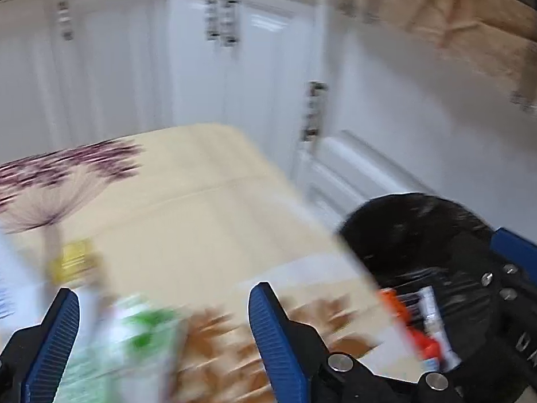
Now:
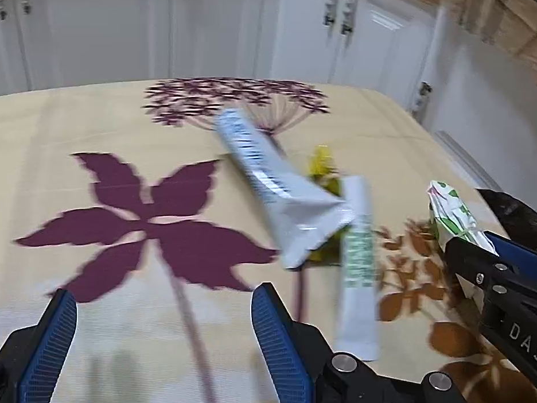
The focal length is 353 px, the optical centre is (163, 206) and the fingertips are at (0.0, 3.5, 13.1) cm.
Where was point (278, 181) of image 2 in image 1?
[7, 302]
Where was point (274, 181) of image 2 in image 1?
[2, 304]
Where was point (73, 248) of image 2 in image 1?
out of view
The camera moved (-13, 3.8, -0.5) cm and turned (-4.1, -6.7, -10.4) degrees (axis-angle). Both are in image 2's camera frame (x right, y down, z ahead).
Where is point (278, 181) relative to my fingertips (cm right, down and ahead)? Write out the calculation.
Match in image 1: (7, 302)
Lens distortion: too large to triangulate
Depth ≈ 17.8 cm
Right of the camera ≈ 6.0 cm
Down from the camera ≈ -1.3 cm
From the fingertips = (right, down, depth) − fingertips = (6.0, -1.3, 17.8) − (0.0, 3.5, 13.1) = (6.0, -4.8, 4.7) cm
Between the fingers? no
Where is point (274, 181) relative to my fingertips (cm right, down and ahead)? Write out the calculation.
Match in image 1: (2, 304)
Lens distortion: too large to triangulate
Depth ≈ 17.8 cm
Right of the camera ≈ 5.8 cm
Down from the camera ≈ -1.3 cm
From the fingertips = (right, down, depth) − fingertips = (5.8, -1.3, 17.8) − (0.0, 3.5, 13.1) = (5.8, -4.8, 4.7) cm
Between the fingers? no
